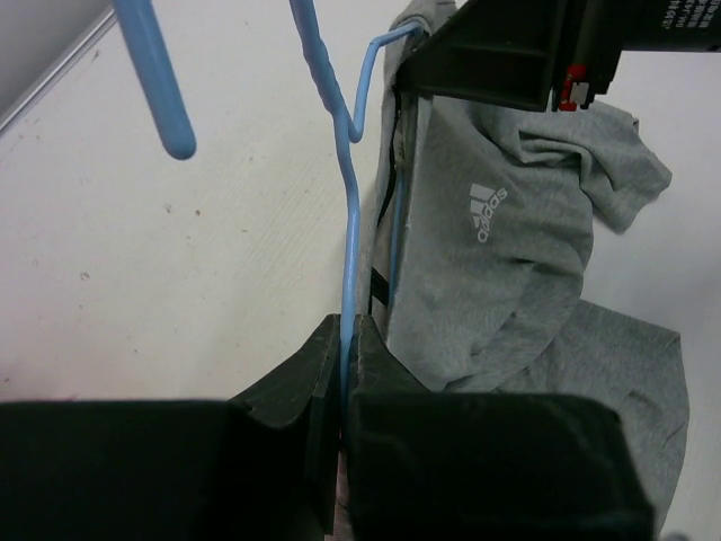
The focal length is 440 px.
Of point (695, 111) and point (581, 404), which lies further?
point (695, 111)

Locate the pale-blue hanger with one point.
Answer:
(353, 227)

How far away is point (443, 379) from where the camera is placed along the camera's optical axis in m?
0.30

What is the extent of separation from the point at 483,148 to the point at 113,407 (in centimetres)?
35.8

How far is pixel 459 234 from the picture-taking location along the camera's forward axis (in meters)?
0.34

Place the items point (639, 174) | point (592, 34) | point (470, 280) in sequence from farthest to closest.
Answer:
point (639, 174)
point (470, 280)
point (592, 34)

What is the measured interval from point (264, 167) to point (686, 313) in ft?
1.28

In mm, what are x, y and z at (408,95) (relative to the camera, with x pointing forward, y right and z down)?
(228, 23, -94)

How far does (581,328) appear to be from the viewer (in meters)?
0.35

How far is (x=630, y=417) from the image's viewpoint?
0.34 m

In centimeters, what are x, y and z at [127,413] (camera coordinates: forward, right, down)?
(3.4, -1.9, 1.1)

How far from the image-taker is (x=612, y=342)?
0.35 metres

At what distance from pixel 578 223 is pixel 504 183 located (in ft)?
0.23

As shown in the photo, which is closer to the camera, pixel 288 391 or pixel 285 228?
pixel 288 391

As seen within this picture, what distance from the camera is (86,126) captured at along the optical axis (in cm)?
41.2

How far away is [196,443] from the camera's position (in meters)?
0.03

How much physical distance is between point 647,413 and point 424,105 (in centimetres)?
29.4

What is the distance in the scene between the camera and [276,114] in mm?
419
